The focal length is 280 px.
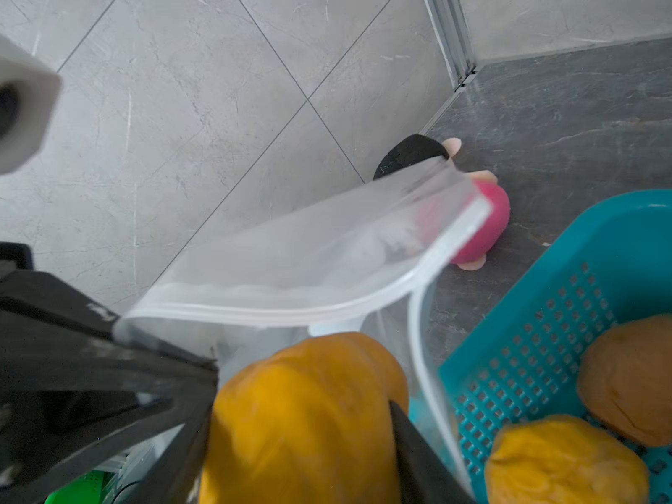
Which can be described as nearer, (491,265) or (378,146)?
(491,265)

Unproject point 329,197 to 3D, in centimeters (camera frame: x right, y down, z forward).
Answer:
(-1.8, -10.0, 56.2)

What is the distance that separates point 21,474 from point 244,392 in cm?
7.8

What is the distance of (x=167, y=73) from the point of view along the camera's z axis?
14.56 inches

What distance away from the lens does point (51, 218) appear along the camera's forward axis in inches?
14.14

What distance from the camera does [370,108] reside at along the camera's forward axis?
1.764 ft

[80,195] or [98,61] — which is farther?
[80,195]

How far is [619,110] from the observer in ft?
1.157

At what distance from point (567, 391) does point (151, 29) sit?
0.572 m

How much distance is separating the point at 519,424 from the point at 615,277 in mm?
115

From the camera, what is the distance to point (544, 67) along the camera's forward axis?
45.2cm

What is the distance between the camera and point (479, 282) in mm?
333

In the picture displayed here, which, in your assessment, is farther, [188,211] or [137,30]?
[188,211]

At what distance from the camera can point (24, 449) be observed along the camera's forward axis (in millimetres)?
76

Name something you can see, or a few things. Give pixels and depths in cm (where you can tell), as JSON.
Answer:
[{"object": "teal basket", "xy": [548, 349], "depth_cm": 22.0}, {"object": "clear zipper bag", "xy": [308, 261]}, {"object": "pink plush doll", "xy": [487, 229]}, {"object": "orange potato", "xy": [308, 393], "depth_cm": 7.1}]

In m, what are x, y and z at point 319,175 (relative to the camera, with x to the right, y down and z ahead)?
(-0.035, -0.136, 0.536)

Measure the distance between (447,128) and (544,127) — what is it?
5.54 inches

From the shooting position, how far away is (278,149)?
1.581 ft
